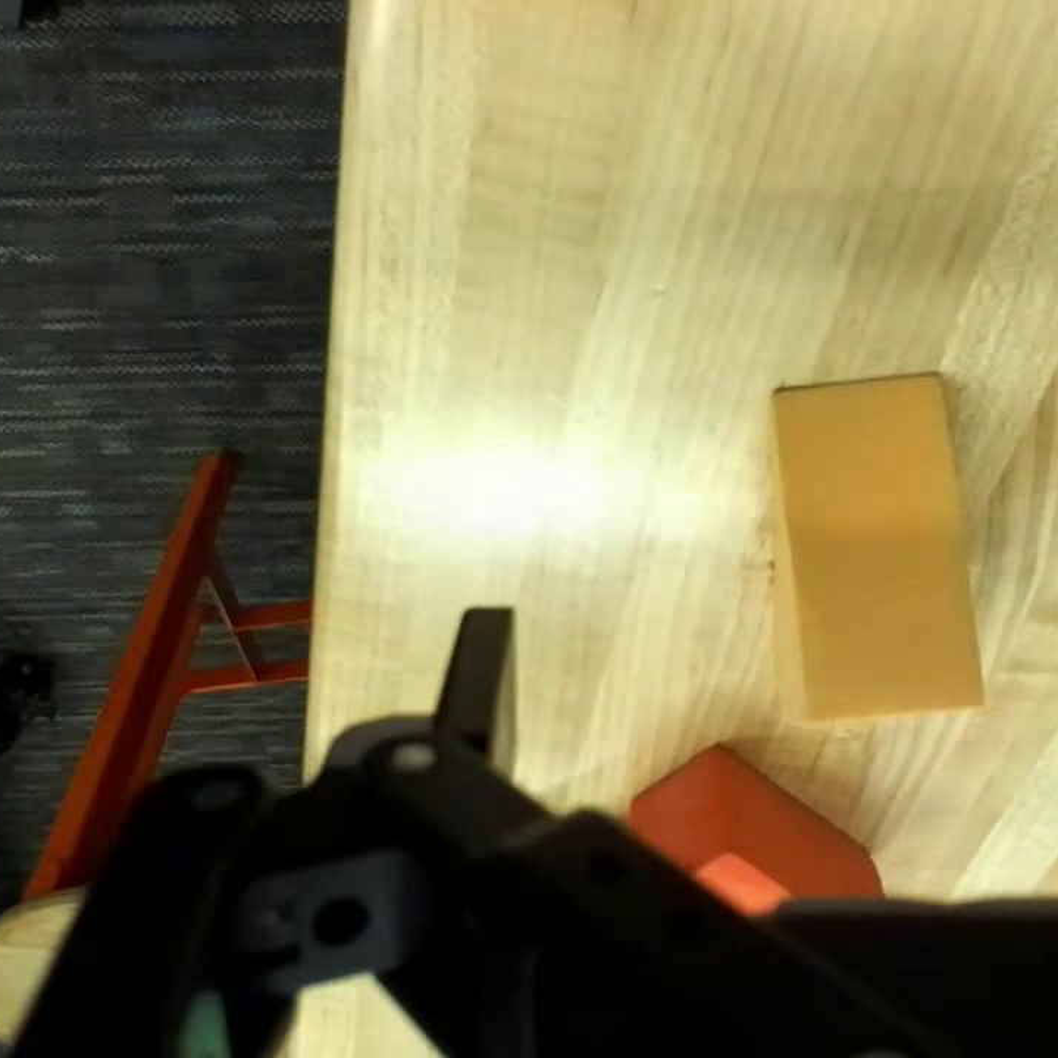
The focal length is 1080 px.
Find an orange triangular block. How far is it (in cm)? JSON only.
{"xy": [886, 557], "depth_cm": 23.2}
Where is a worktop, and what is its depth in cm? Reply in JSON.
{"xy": [616, 222], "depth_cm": 22.0}
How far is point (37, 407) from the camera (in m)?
1.289
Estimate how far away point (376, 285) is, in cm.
22.7
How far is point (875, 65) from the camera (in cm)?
20.3
